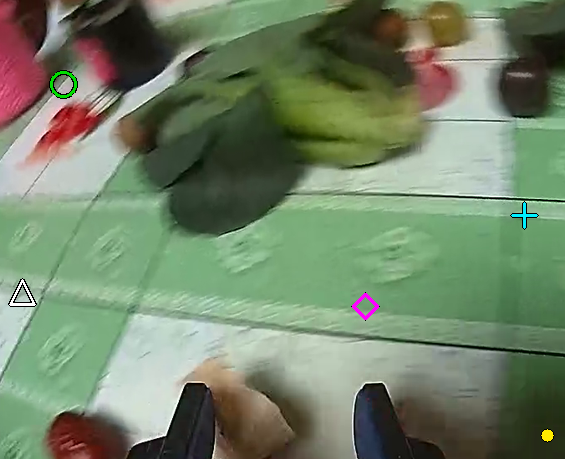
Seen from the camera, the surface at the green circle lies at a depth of 39.0 cm.
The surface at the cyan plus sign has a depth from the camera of 16.8 cm.
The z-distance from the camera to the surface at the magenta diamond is 16.4 cm.
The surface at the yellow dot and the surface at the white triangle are 22.8 cm apart.
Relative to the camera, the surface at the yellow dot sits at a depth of 11.8 cm.
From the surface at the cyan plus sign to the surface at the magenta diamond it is 6.6 cm.
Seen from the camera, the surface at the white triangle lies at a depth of 22.8 cm.
